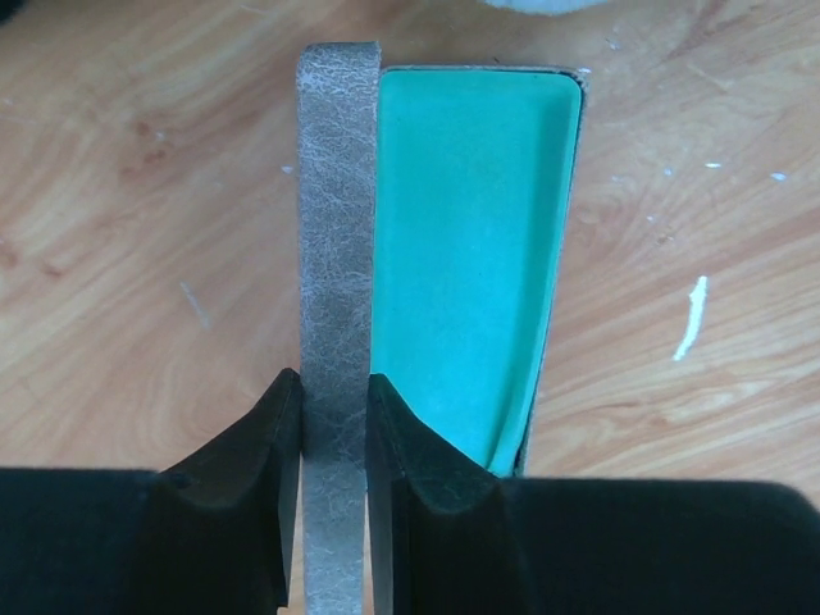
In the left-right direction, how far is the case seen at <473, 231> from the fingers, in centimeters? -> It's 4.7 cm to the right.
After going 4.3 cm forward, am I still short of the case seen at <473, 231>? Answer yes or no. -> yes
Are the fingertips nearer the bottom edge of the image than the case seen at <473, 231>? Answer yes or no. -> Yes.
